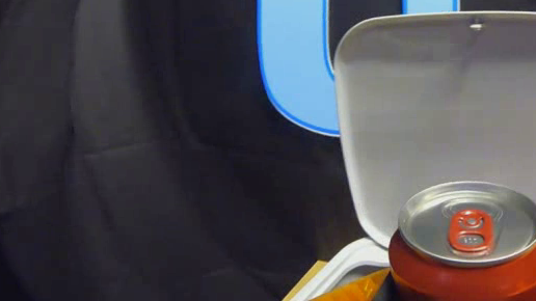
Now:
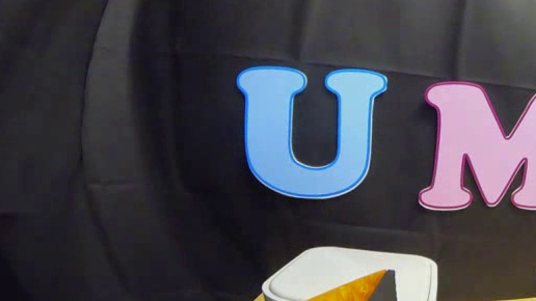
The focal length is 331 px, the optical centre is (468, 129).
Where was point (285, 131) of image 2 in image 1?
[318, 31]
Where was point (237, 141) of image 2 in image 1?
[250, 60]
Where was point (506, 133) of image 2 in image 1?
out of view
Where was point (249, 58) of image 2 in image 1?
out of view
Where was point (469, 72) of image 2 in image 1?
out of view
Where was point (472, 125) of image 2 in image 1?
out of view
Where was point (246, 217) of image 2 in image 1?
[274, 171]
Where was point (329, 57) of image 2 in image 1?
out of view
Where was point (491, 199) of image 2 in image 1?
out of view
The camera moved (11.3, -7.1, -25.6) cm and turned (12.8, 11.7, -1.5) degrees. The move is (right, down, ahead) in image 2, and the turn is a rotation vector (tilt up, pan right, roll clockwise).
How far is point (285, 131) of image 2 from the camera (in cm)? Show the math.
Same point in image 1: (318, 31)
Lens distortion: too large to triangulate
Estimated depth ~ 63.2 cm
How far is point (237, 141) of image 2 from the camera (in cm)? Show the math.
Same point in image 1: (250, 60)
Lens distortion: too large to triangulate
Estimated depth ~ 61.5 cm
